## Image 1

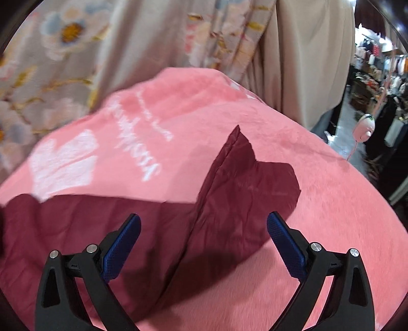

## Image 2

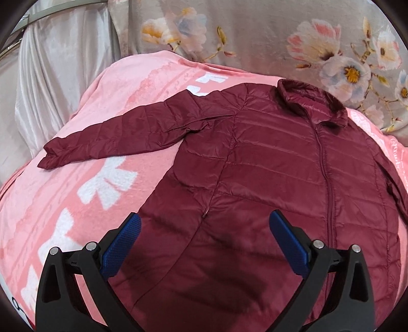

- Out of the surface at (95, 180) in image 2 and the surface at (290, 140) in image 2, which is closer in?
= surface at (95, 180) in image 2
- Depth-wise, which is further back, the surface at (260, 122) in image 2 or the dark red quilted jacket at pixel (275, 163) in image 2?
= surface at (260, 122) in image 2
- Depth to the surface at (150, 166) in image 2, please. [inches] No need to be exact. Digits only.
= 10
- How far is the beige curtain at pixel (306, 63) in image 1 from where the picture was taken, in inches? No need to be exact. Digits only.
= 14
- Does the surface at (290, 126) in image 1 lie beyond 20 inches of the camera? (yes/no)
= No.
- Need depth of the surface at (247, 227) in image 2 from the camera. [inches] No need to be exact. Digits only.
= 6
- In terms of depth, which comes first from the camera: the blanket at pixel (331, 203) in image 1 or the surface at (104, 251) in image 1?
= surface at (104, 251) in image 1
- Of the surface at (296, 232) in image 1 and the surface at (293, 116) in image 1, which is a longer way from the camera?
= surface at (293, 116) in image 1
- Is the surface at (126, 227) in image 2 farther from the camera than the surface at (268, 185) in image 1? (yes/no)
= No.
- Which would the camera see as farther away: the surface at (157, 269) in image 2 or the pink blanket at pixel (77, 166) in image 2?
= pink blanket at pixel (77, 166) in image 2
